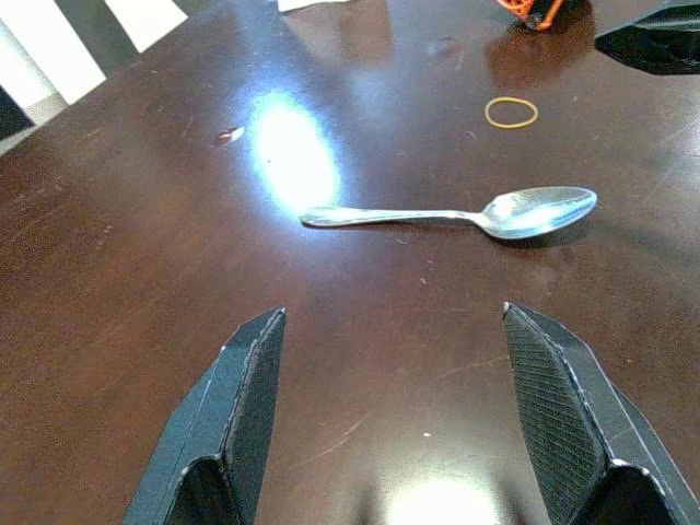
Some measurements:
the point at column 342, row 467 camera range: 7.9 inches
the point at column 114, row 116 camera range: 19.8 inches
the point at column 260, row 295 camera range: 11.1 inches
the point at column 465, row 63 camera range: 16.2 inches
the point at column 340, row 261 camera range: 11.1 inches
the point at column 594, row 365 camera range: 3.1 inches
